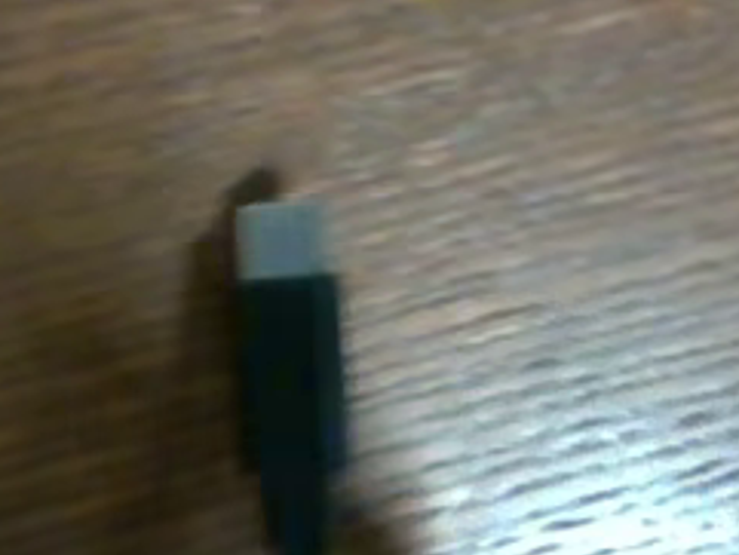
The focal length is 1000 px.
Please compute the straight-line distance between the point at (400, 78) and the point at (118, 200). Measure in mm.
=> 30
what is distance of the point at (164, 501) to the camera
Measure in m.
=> 0.098
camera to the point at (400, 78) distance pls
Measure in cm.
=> 10.1
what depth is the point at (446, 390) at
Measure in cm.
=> 10.7
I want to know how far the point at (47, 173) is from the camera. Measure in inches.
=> 3.6
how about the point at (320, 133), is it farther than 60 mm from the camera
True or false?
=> true
